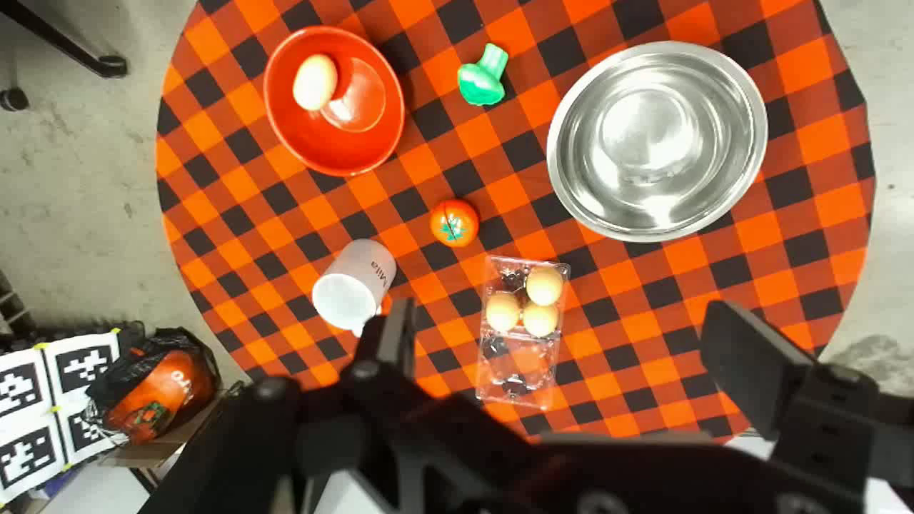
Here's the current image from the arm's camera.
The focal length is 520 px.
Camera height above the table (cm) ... 60
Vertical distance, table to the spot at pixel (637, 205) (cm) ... 3
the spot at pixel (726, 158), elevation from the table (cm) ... 5
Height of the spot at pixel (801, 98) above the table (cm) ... 0
